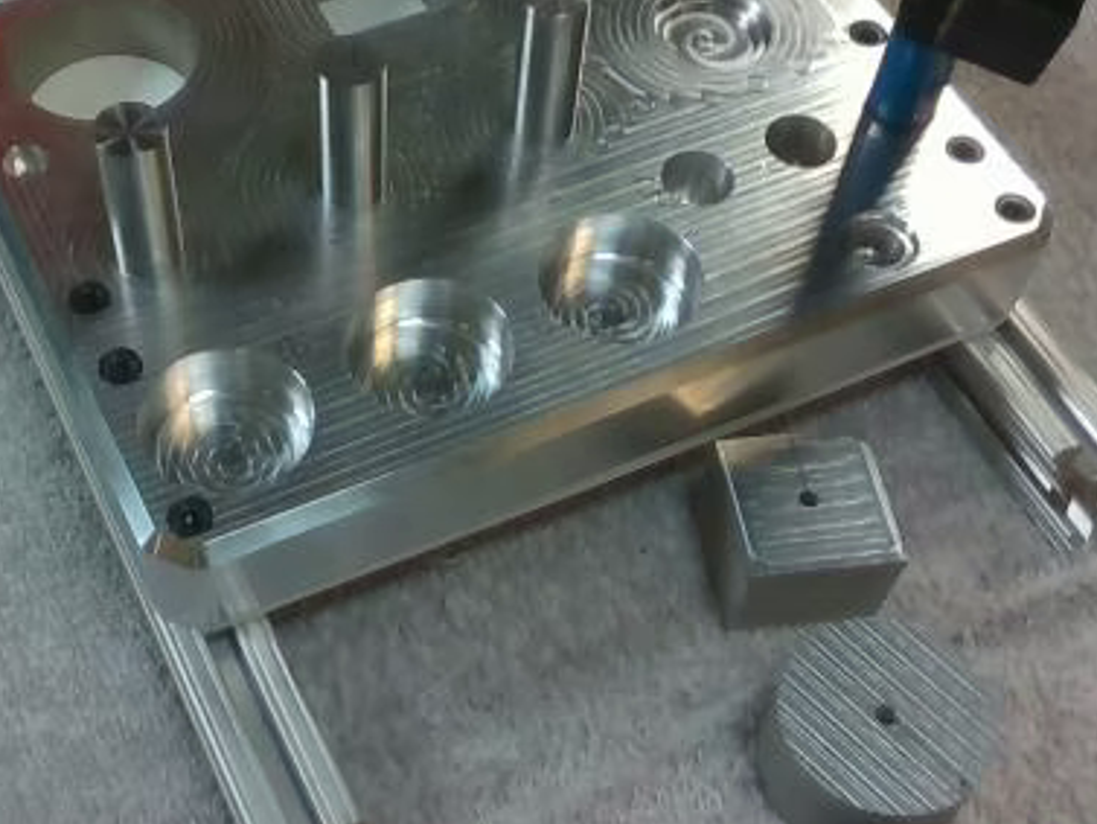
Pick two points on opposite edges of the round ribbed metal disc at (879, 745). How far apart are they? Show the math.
Real size ~ 4.5 cm
Edges: (776, 693), (971, 791)
Size in the image = sqrt((971 - 776)**2 + (791 - 693)**2) = 218 px
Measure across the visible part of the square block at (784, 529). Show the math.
Real size ~ 4.5 cm
Edges: (703, 538), (894, 517)
Size in the image = sqrt((894 - 703)**2 + (538 - 517)**2) = 192 px
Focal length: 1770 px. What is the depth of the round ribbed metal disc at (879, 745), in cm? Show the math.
Depth = focal length * real size / size in the image = 1770 * 4.5 / 218 = 36.5 cm
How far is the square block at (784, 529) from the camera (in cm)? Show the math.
Depth = focal length * real size / size in the image = 1770 * 4.5 / 192 = 41.5 cm
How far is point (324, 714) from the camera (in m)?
0.415
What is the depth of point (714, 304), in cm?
41.6
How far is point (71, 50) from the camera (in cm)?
46.0
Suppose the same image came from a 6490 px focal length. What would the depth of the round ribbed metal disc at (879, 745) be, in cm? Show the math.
Depth = focal length * real size / size in the image = 6490 * 4.5 / 218 = 134.0 cm
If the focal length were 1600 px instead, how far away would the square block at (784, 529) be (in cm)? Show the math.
Depth = focal length * real size / size in the image = 1600 * 4.5 / 192 = 37.5 cm
